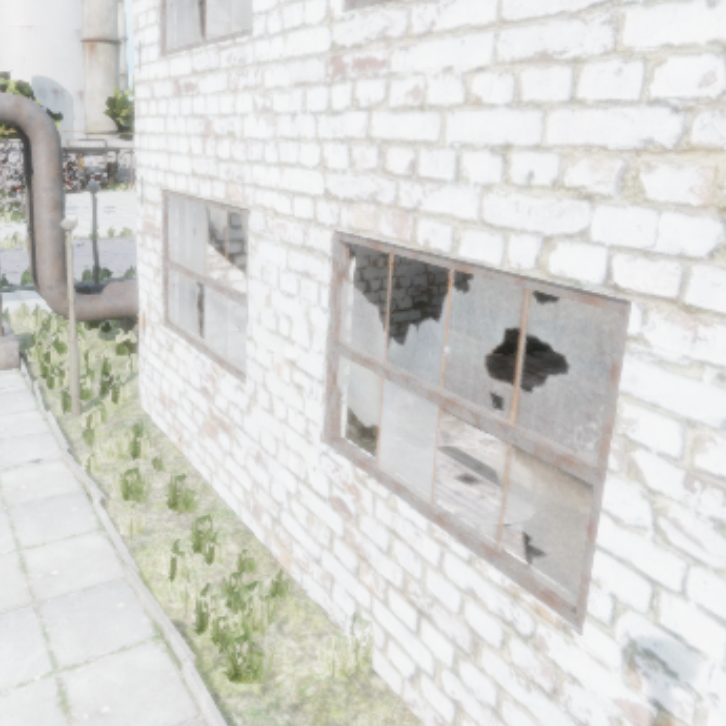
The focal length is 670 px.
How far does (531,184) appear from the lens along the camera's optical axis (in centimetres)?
434

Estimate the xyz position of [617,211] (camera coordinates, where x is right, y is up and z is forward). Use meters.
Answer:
(1.36, 0.86, 3.94)

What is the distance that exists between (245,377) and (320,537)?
2095 millimetres

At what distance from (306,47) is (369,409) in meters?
5.94

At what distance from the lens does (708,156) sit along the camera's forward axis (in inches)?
139

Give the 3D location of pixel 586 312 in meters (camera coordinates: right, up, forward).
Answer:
(4.58, 1.18, 15.34)

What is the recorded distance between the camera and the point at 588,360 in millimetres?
14582

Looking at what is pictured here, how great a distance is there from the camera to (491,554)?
5248 mm

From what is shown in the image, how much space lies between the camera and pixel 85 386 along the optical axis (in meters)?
11.6

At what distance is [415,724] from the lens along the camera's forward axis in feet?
20.2

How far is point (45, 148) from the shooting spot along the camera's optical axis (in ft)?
38.4

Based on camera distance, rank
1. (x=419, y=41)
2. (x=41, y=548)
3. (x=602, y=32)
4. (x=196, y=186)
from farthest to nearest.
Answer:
(x=196, y=186) → (x=41, y=548) → (x=419, y=41) → (x=602, y=32)

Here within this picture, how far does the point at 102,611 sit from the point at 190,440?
3.24 meters

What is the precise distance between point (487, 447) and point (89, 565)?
5706 millimetres

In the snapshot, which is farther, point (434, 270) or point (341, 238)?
point (434, 270)

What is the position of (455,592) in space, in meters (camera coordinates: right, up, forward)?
(0.64, -1.70, 5.57)

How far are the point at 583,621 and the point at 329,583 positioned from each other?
9.84 ft

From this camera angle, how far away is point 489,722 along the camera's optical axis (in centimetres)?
551

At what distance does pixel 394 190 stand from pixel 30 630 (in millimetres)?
5403

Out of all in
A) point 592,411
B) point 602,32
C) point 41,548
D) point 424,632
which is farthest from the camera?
point 592,411

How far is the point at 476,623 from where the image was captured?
17.8ft

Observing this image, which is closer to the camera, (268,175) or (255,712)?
(255,712)

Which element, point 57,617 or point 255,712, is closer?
point 255,712
